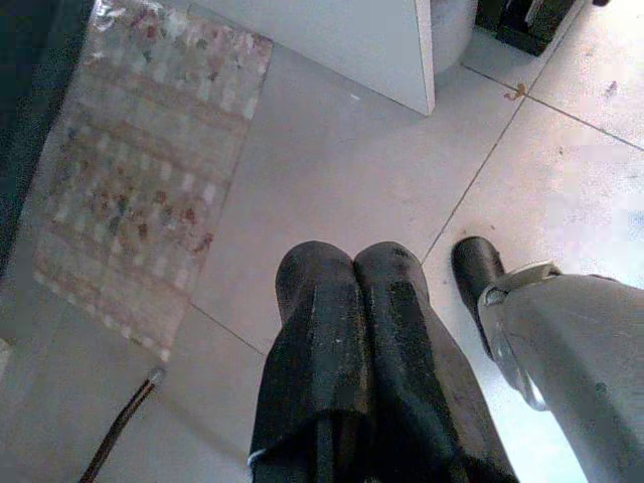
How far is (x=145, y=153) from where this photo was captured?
0.774m

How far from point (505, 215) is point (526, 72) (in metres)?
0.202

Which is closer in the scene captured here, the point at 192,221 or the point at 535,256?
the point at 535,256

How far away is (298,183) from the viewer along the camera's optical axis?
0.685m

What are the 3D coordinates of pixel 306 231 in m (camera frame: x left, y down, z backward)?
(0.028, -0.014, -0.687)

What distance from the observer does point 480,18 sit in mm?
535

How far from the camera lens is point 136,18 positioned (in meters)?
0.749

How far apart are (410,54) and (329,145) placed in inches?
11.50

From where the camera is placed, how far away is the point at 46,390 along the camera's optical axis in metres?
0.905

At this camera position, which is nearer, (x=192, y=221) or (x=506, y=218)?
(x=506, y=218)

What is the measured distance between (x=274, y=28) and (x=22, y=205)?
686 mm

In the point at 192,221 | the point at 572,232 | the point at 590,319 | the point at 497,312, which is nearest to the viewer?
the point at 590,319

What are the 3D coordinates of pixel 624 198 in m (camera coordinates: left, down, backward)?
(-0.411, -0.057, -0.556)

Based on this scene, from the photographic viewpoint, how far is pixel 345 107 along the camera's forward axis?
646 mm

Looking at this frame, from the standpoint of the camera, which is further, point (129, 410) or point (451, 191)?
point (129, 410)

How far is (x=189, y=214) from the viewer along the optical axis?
2.485 ft

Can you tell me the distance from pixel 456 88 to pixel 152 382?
30.19 inches

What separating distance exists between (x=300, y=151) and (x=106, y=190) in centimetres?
41.5

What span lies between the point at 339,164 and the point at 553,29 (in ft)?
1.111

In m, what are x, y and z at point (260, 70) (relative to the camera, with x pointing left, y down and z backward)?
(0.105, -0.283, -0.684)

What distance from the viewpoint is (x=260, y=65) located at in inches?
26.89

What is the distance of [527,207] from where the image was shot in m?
0.589

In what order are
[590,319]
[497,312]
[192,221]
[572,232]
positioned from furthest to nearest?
[192,221] → [572,232] → [497,312] → [590,319]
